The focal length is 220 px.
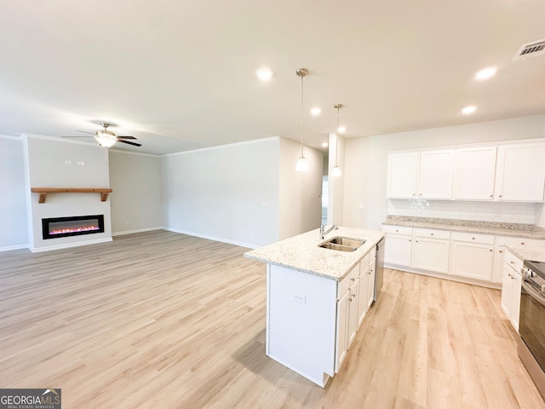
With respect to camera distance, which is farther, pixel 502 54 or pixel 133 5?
pixel 502 54

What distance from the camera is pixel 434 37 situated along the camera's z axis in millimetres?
1689

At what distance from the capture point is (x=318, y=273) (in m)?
1.64

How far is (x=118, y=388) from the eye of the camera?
67.9 inches

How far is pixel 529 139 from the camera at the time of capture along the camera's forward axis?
3291 mm

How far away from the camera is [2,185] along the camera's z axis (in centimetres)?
527

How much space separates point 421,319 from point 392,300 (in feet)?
1.52

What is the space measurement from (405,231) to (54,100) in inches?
229

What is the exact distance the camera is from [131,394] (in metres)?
1.67

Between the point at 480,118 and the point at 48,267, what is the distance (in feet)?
26.5

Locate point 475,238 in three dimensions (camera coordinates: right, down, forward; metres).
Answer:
(3.15, 0.52, 3.43)

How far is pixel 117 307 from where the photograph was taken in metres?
2.90

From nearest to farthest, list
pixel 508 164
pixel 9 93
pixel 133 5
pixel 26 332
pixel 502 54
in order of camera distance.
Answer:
1. pixel 133 5
2. pixel 502 54
3. pixel 26 332
4. pixel 9 93
5. pixel 508 164

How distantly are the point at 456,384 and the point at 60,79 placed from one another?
4.79 meters

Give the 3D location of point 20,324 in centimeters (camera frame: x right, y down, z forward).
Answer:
(-287, 136, 251)

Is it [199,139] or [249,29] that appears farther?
[199,139]

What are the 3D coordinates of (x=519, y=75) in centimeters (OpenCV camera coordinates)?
(249, -131, 224)

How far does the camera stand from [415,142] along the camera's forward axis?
4.34 metres

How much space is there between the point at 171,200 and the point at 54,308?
5.29 meters

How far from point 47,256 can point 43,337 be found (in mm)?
3784

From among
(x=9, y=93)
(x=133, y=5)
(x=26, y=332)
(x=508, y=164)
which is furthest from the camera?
(x=508, y=164)

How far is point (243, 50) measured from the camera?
6.23ft
